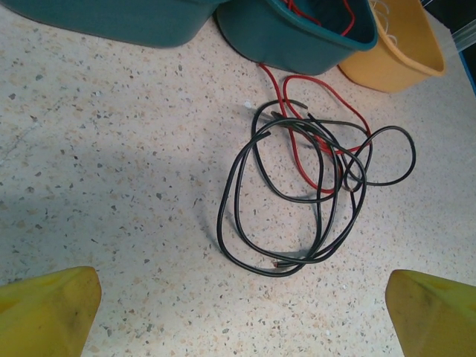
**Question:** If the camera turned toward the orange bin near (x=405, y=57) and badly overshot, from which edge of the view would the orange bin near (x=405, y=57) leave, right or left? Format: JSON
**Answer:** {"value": "left"}

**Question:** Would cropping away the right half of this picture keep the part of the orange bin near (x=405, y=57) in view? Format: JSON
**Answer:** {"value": "no"}

